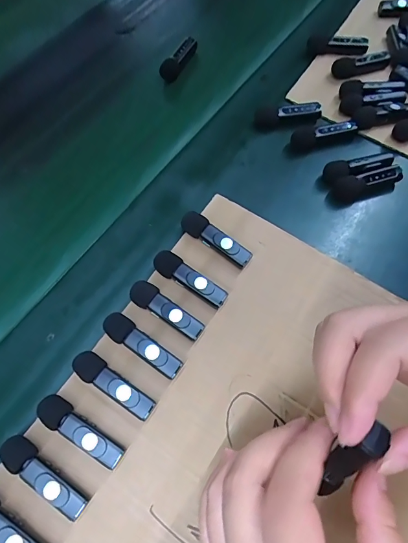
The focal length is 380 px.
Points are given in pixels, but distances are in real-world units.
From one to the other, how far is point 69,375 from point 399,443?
216mm

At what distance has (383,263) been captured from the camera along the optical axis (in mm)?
323

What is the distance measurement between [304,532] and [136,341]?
0.545 ft

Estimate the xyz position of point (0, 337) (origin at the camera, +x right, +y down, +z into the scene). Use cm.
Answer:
(-15.9, 5.2, 30.0)

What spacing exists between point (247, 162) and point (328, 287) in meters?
0.143

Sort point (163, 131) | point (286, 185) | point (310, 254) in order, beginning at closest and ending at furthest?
point (310, 254)
point (286, 185)
point (163, 131)

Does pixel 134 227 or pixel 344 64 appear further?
pixel 344 64

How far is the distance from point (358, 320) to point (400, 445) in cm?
5.4

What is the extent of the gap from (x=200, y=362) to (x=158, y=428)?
5.4cm

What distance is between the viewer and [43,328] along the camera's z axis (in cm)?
29.6

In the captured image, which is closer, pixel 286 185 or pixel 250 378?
pixel 250 378

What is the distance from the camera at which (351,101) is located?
37.9cm

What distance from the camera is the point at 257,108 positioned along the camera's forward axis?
1.256ft

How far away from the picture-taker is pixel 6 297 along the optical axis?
33.7 cm

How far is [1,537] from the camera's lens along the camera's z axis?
0.225 meters

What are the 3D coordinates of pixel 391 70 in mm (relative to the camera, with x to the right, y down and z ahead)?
(200, -214, 408)

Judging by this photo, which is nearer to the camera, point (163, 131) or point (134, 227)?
point (134, 227)

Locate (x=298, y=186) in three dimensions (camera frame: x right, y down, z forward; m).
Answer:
(0.089, -0.081, 0.363)

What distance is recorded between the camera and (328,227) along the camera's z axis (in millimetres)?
338

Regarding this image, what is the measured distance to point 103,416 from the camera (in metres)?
0.270

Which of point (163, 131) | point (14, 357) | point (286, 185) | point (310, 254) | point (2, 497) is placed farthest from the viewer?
point (163, 131)

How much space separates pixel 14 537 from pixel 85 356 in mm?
111

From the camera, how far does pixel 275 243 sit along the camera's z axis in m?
0.327
